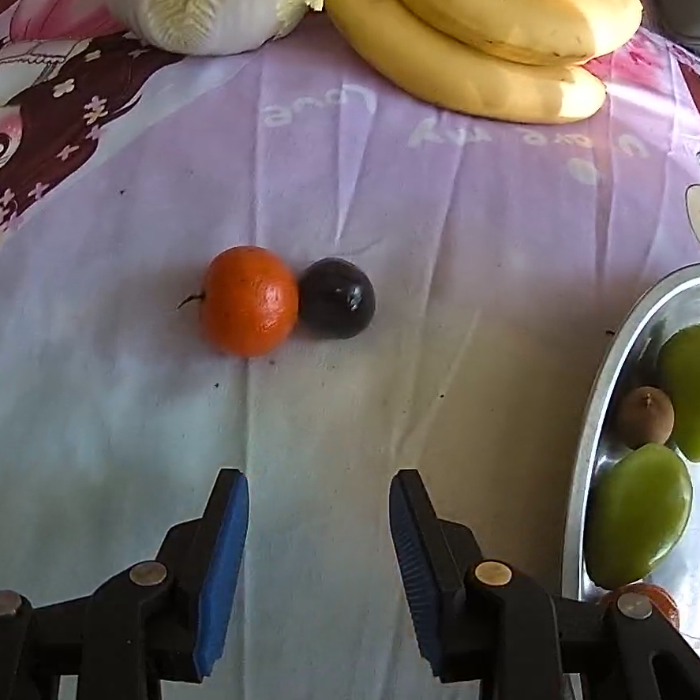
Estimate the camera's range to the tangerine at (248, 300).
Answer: 146 mm from the camera.
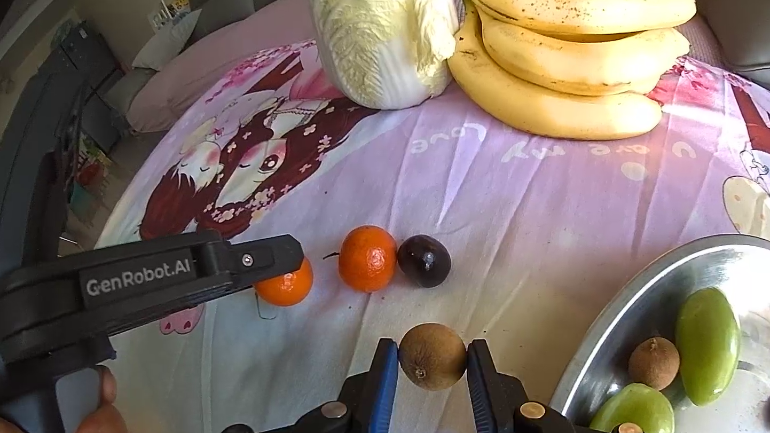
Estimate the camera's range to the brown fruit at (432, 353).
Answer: 114 mm from the camera.
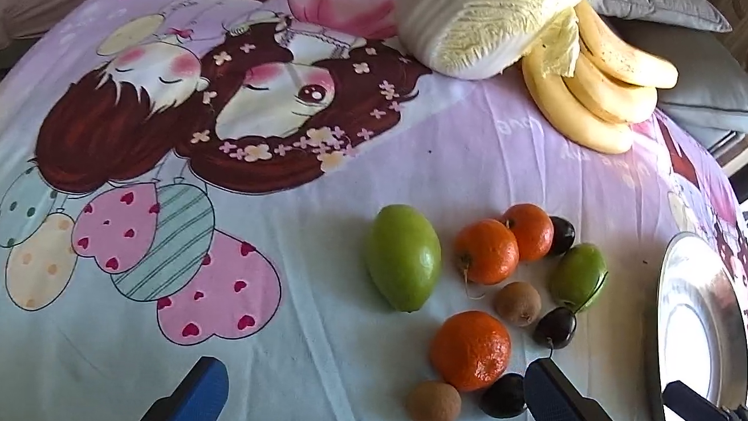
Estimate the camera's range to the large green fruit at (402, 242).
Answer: 166 mm from the camera.
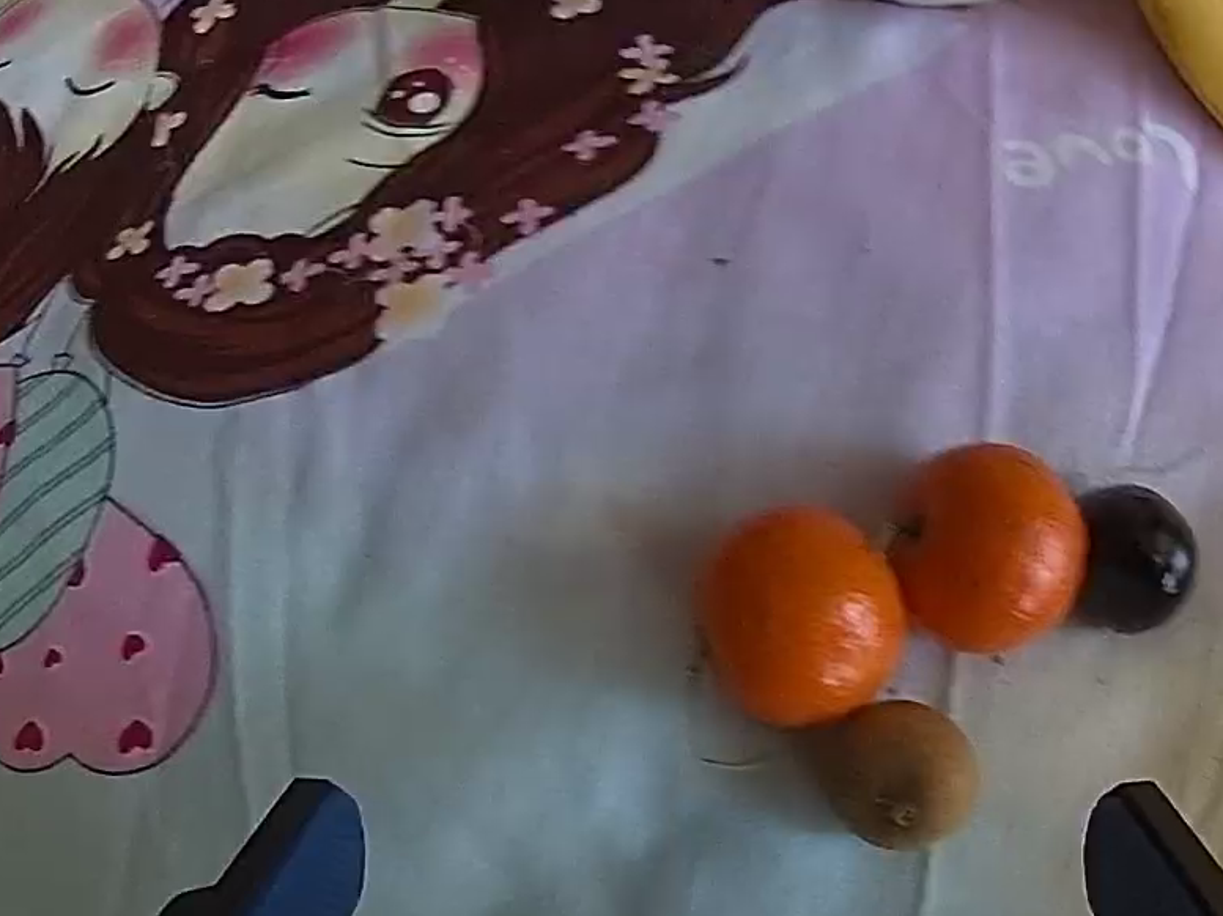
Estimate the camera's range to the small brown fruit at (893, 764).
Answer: 151 mm from the camera.
